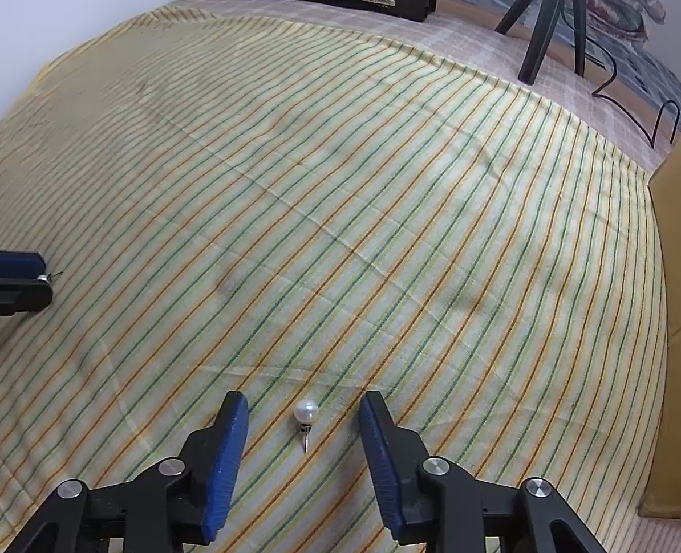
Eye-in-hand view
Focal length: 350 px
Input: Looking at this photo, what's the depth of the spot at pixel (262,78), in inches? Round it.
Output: 9 in.
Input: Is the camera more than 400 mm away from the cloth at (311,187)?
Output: Nope.
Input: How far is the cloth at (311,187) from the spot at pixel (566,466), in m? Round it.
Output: 0.17 m.
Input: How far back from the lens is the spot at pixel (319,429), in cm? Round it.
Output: 12 cm.
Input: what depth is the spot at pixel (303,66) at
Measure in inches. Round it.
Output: 9 in.
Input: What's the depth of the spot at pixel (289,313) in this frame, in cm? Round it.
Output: 14 cm.
